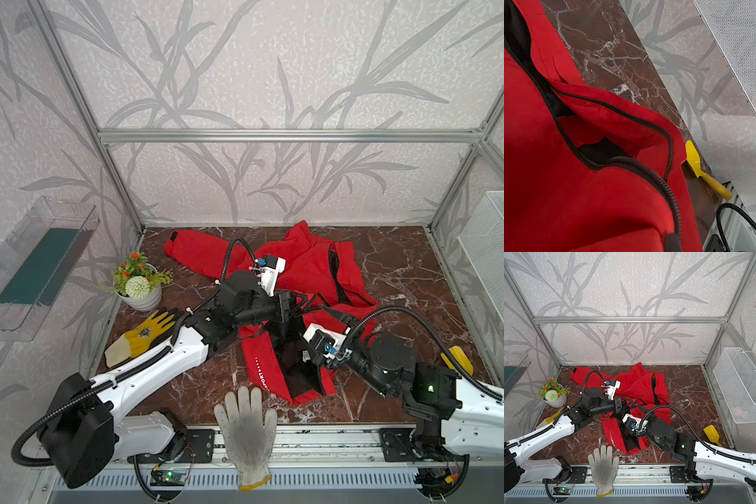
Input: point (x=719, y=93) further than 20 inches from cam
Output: yep
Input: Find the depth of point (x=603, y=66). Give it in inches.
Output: roughly 20.2 inches
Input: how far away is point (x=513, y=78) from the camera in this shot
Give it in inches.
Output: roughly 12.8 inches
